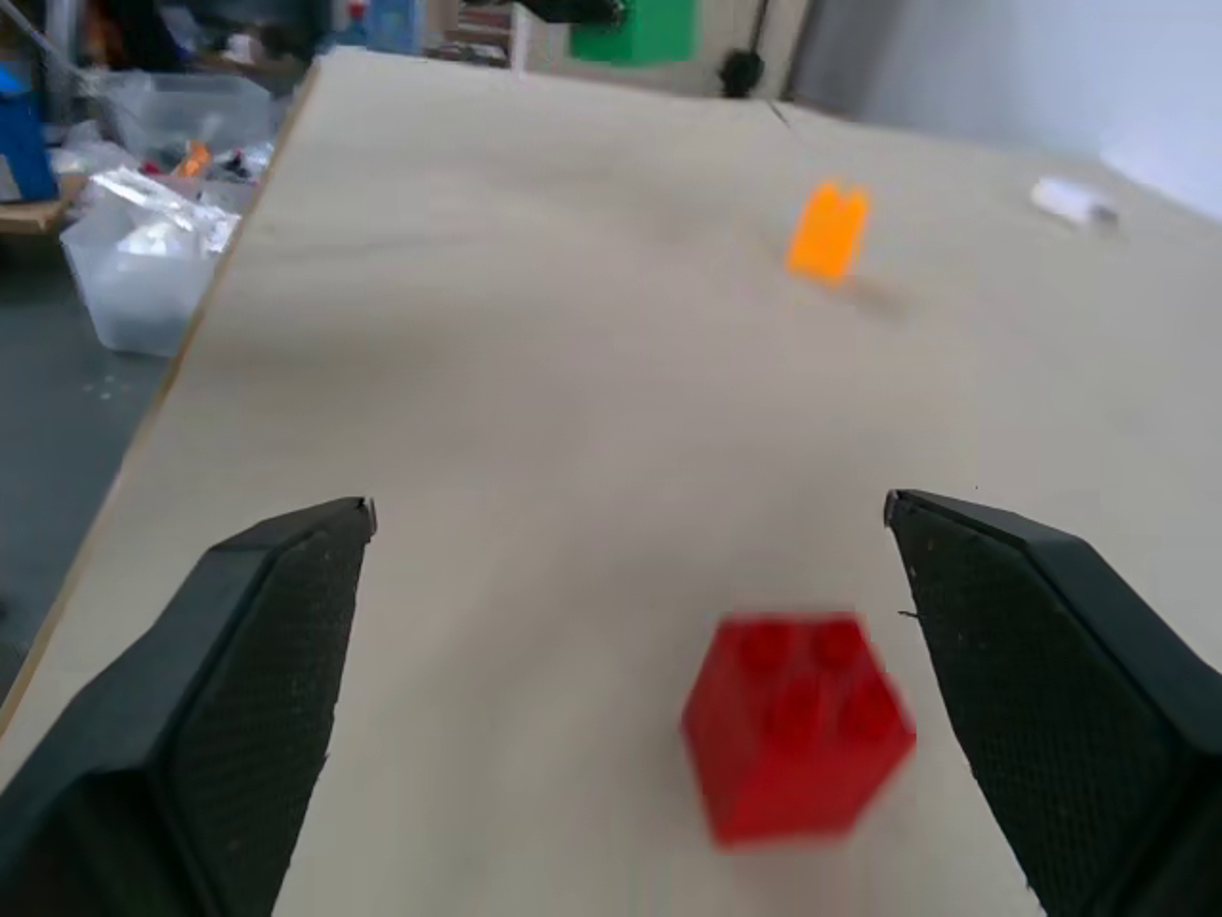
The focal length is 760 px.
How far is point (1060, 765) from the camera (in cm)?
6.8
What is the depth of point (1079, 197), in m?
0.606
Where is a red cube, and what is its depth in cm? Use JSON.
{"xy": [795, 725], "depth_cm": 14.2}
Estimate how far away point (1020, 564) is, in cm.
7.4
